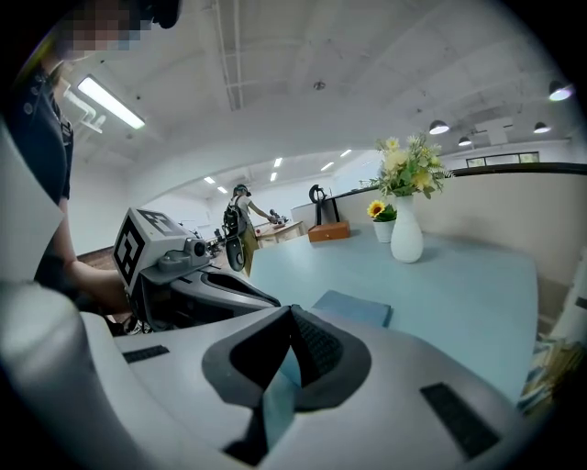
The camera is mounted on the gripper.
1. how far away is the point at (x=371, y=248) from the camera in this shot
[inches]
20.7 in
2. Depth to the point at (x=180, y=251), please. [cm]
13.4 cm
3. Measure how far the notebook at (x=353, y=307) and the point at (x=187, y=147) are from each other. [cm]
346.2 cm
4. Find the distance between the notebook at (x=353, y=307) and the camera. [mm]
252 mm
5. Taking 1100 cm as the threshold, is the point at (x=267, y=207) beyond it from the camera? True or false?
false
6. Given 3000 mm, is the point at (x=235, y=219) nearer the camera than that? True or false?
true
